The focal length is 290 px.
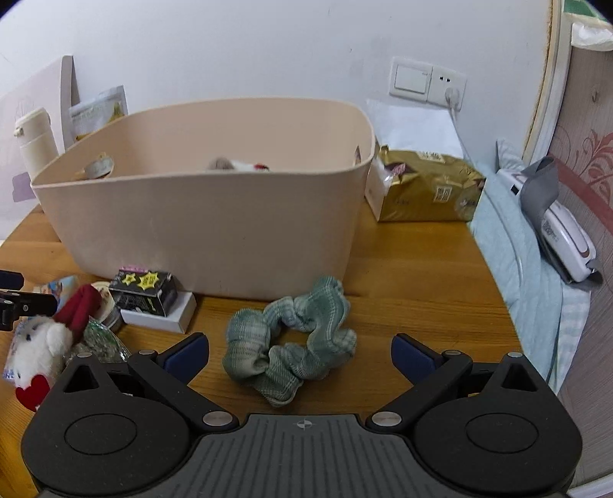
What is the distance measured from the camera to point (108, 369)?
0.244ft

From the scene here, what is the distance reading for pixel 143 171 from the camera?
320 mm

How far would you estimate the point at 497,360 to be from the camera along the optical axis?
18.1 centimetres

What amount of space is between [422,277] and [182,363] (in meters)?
0.213

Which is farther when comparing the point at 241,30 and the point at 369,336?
the point at 241,30

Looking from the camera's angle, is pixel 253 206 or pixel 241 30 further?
pixel 241 30

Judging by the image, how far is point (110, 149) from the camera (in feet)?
0.860

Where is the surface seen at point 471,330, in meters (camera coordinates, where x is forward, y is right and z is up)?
(0.203, 0.137, -0.050)

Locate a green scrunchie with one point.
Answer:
(291, 345)

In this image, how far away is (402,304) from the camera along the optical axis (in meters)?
0.222

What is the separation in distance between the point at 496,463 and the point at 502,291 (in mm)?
320

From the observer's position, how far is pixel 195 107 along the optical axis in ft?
0.908

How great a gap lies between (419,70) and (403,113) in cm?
27.1

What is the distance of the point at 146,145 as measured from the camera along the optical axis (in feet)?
0.994

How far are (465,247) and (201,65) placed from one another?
591mm

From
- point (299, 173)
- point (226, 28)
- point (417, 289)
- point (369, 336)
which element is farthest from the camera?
point (226, 28)

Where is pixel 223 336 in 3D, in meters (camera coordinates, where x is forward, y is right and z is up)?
(0.198, -0.059, -0.048)

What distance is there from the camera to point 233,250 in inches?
6.72

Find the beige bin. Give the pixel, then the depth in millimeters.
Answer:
(215, 222), 153 millimeters
